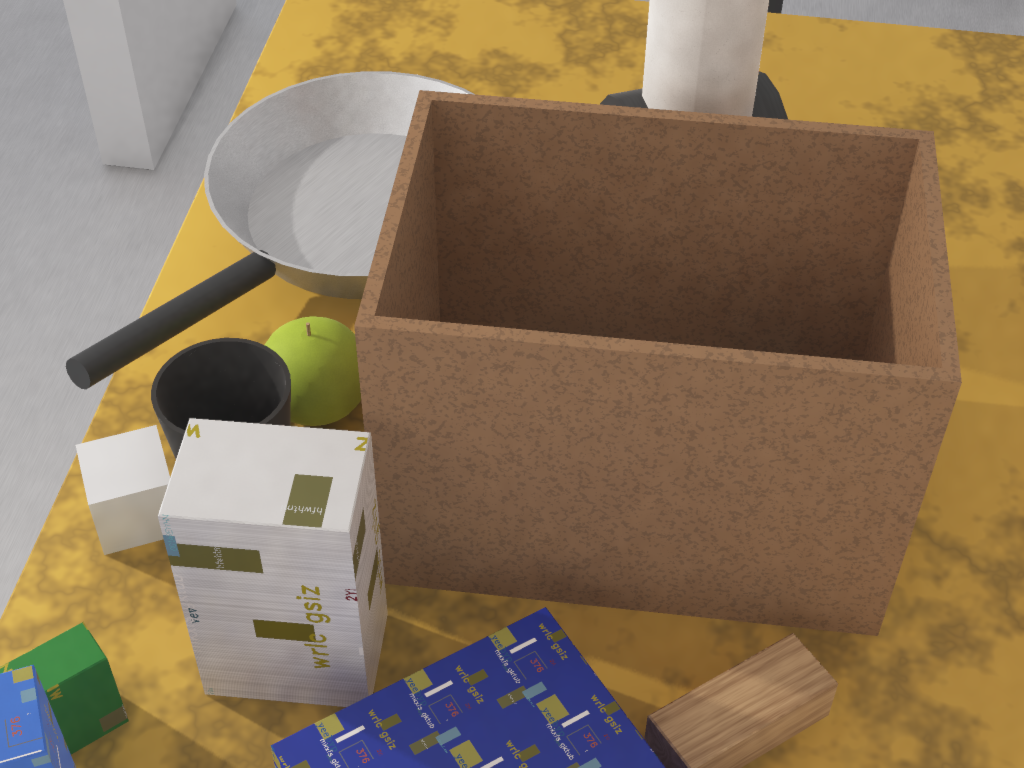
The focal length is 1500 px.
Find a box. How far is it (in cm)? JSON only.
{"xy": [278, 560], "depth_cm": 75.7}
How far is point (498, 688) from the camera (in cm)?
79.7
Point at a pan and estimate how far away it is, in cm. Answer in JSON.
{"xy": [289, 201], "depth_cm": 115.3}
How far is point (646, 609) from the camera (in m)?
0.901
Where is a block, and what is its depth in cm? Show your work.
Position in the image: (743, 710)
Edge pixels: (720, 674), (764, 752)
Apparent size = sqrt((764 - 720)**2 + (752 - 674)**2) = 90 px
True size ~ 4.9 cm
Depth = focal length * true size / apparent size = 1500 * 4.9 / 90 = 81.7 cm
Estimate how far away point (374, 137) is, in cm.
120.7
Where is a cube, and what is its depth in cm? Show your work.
Position in the image: (125, 487)
Edge pixels: (115, 435), (142, 544)
Apparent size = sqrt((142 - 115)**2 + (544 - 435)**2) = 112 px
True size ~ 7.0 cm
Depth = focal length * true size / apparent size = 1500 * 7.0 / 112 = 93.8 cm
